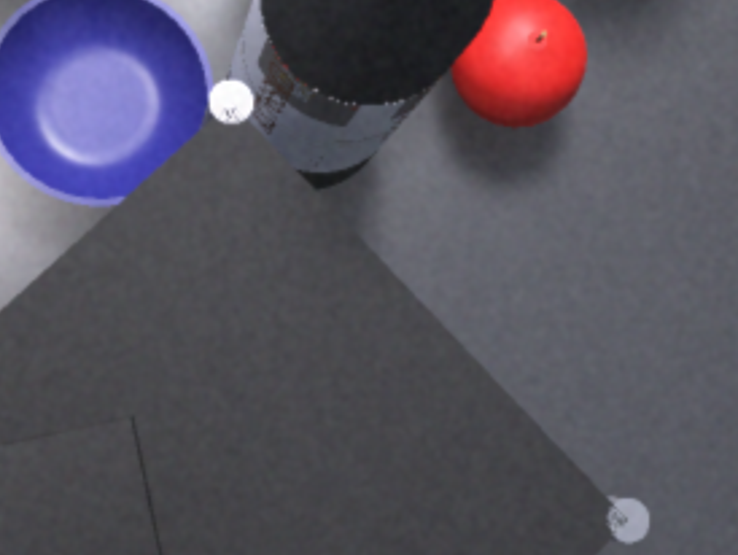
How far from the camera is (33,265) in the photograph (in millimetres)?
613

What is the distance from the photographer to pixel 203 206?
411 millimetres

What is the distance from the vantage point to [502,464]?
16.43 inches

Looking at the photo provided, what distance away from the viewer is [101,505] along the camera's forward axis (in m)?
0.313

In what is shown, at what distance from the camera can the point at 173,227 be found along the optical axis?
1.339ft

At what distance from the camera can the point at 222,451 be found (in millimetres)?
402

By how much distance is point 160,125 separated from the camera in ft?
2.057

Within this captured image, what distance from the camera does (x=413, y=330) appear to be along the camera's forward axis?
41.8 centimetres

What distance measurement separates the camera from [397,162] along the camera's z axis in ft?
2.137
